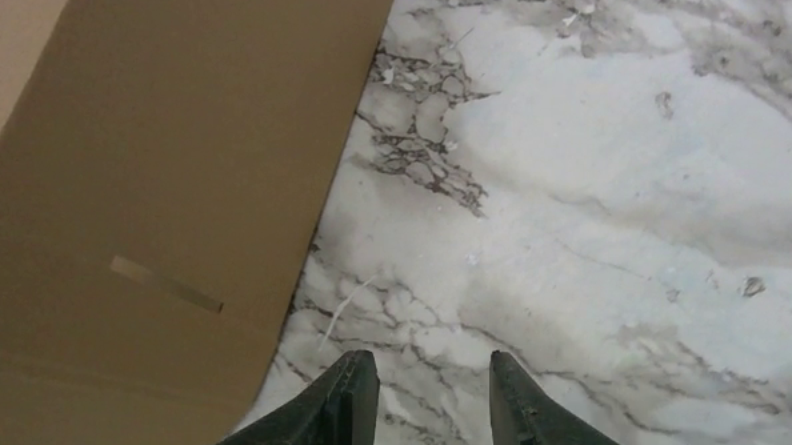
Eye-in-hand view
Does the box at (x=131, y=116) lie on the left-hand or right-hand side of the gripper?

Left

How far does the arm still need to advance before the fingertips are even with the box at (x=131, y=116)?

6.3 centimeters

